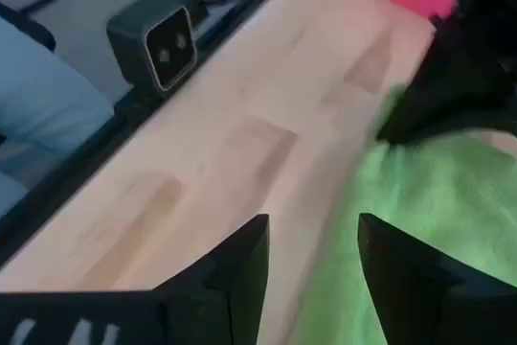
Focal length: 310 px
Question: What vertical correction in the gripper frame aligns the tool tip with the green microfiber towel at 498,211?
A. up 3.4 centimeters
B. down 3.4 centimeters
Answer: B. down 3.4 centimeters

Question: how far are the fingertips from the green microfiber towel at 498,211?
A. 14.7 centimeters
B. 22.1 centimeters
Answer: A. 14.7 centimeters

